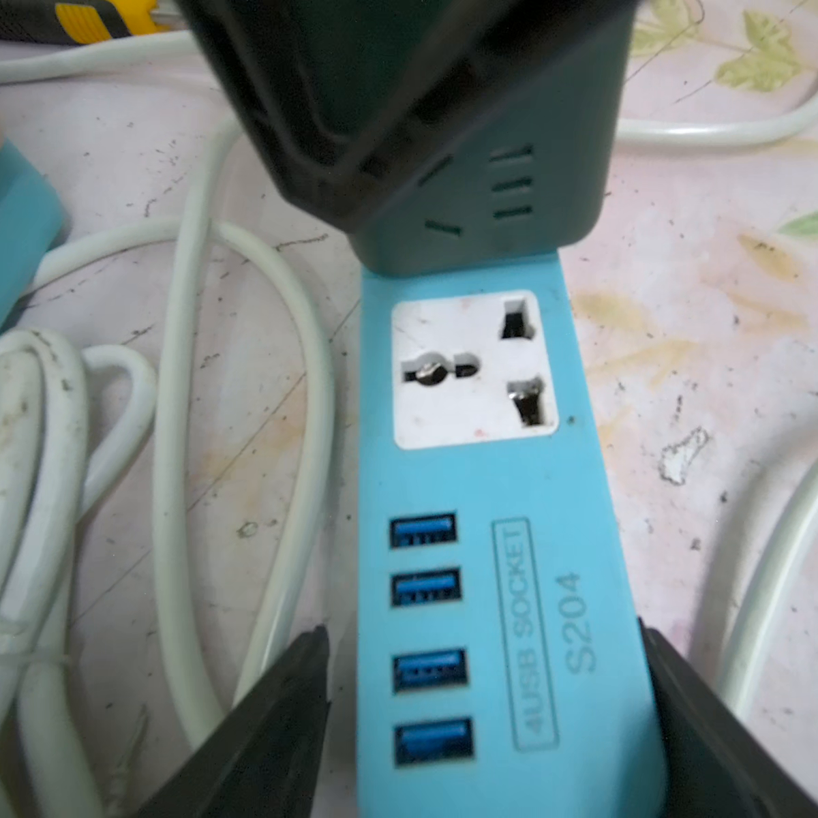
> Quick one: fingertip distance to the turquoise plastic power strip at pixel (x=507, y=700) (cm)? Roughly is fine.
2 cm
